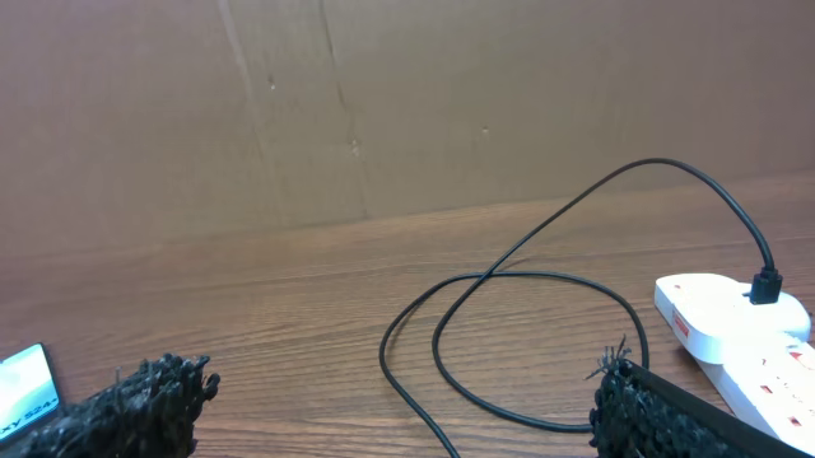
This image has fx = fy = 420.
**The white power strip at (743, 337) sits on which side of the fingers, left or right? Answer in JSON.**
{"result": "right"}

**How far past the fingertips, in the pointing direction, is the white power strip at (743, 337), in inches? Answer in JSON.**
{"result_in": 5.4}

